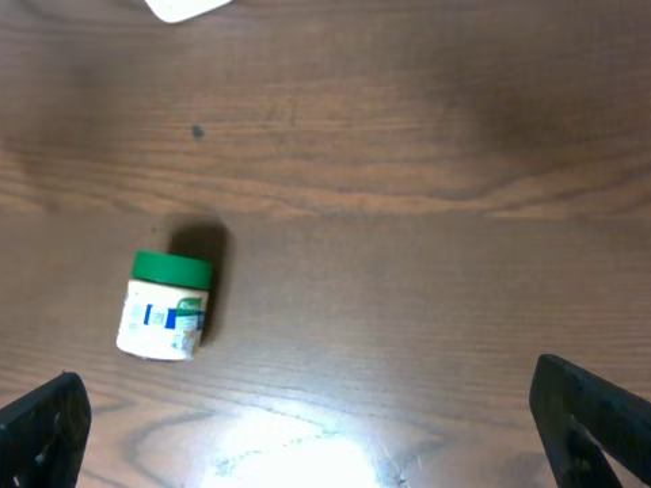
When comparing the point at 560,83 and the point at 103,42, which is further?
the point at 103,42

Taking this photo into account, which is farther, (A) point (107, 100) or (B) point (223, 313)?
(A) point (107, 100)

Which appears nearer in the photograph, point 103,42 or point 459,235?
point 459,235

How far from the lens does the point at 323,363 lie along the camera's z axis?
37.6 cm

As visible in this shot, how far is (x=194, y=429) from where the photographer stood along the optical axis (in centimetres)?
38.6

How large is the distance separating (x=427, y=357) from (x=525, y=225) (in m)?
0.13

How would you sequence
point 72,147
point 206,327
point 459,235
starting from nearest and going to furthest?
point 459,235 → point 206,327 → point 72,147

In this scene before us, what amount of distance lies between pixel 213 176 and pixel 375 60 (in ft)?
0.60

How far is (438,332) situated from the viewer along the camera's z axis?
364mm

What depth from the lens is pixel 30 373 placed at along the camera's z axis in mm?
419

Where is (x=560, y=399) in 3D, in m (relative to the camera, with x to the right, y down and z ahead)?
(0.045, 0.030, 0.088)

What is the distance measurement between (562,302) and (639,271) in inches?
2.37

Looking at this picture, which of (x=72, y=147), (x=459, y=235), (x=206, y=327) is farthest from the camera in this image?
(x=72, y=147)

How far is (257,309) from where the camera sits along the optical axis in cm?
39.1

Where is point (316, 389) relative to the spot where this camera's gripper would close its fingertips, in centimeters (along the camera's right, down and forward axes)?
(-0.2, 8.9, 27.9)

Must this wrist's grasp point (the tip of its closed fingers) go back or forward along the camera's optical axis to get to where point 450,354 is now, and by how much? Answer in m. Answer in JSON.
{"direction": "forward", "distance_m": 0.266}

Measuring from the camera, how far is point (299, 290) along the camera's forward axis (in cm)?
38.7

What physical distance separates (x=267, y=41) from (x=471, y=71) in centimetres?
19.2

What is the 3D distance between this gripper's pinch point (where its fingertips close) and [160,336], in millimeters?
273

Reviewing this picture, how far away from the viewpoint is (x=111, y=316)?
1.354 feet

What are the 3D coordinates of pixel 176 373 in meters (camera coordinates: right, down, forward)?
(-0.137, 0.119, 0.395)

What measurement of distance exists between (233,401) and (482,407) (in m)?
0.21

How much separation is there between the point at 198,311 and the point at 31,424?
0.29 meters

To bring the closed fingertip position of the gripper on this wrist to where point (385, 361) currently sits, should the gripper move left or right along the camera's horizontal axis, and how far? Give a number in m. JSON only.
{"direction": "right", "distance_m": 0.055}

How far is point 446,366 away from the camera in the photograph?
0.36m

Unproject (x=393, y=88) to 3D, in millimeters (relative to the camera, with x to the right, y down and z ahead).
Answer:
(61, -139, 398)

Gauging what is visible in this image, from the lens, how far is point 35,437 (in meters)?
0.07
